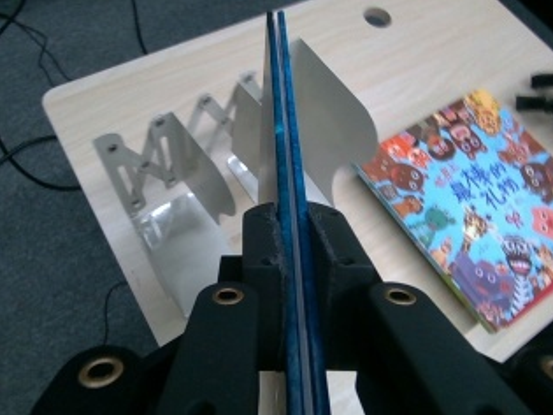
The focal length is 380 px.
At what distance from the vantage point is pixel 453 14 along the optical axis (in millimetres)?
700

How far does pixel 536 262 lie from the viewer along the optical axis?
0.479 meters

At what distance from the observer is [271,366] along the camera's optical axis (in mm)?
80

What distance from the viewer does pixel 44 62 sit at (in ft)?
4.184

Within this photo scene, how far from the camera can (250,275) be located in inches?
3.06

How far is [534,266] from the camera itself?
1.566 feet

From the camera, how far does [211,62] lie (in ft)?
1.874

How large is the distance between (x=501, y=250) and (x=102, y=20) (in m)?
1.513

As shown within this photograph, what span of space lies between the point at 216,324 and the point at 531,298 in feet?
1.665

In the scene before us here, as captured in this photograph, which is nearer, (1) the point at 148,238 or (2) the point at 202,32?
(1) the point at 148,238

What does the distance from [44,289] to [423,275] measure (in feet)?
3.139

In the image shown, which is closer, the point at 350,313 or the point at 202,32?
the point at 350,313

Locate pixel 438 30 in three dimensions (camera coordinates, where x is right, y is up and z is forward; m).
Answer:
(0.280, 0.307, 0.677)

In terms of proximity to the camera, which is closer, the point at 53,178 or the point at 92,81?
the point at 92,81

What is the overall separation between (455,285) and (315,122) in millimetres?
248

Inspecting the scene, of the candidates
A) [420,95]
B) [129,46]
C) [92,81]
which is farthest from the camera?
[129,46]

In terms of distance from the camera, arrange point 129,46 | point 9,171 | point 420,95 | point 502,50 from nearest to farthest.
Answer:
point 420,95 → point 502,50 → point 9,171 → point 129,46

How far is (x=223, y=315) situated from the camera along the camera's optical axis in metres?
0.065

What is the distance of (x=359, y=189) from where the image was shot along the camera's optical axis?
1.716 feet

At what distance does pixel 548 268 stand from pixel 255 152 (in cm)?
38.4

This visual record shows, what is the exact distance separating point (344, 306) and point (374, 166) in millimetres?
440

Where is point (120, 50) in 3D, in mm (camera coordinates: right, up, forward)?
(-568, 571, 1352)

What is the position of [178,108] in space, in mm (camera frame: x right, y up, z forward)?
(-139, 139, 529)
